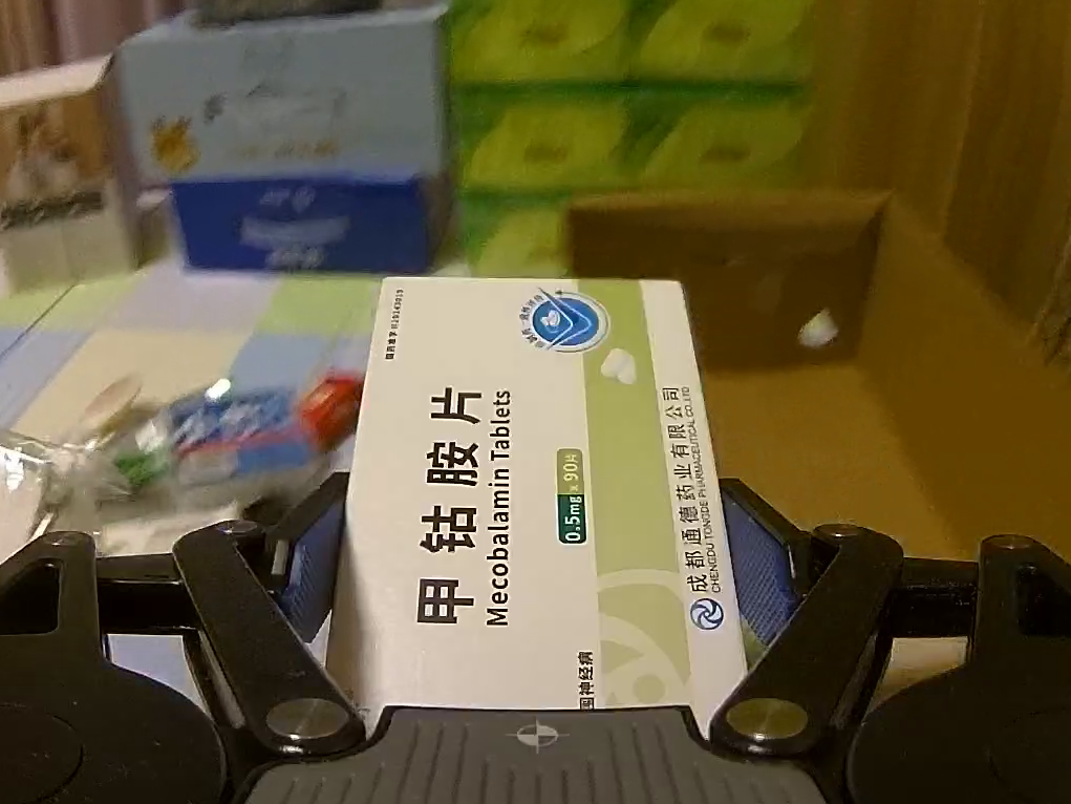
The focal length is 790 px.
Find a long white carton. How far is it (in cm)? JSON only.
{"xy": [535, 551], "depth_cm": 12.1}
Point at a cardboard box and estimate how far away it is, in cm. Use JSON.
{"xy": [45, 134], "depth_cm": 56.8}
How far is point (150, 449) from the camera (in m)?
0.399
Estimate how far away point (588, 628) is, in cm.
11.2
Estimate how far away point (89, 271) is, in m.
0.641
